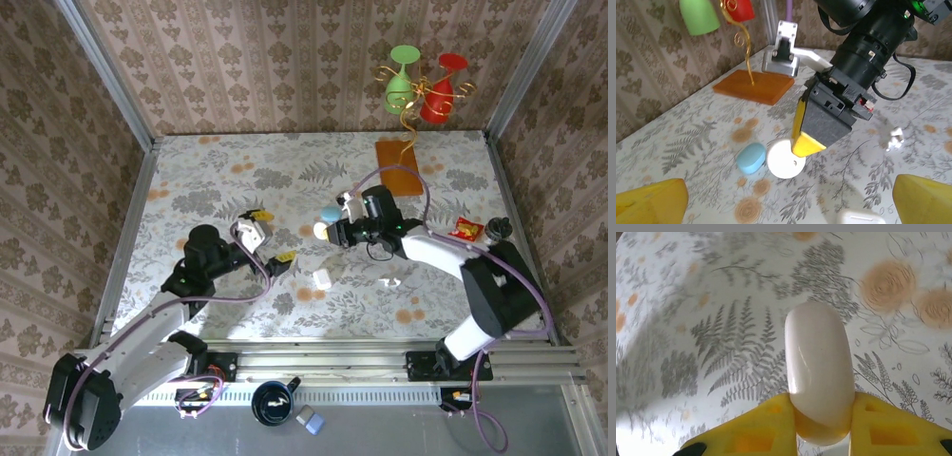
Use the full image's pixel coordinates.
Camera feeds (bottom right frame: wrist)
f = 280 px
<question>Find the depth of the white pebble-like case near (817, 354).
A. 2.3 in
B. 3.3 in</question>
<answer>B. 3.3 in</answer>
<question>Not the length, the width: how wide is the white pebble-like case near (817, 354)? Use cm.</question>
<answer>1.9 cm.</answer>
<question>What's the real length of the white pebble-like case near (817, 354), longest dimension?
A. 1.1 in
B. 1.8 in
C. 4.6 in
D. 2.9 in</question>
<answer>B. 1.8 in</answer>
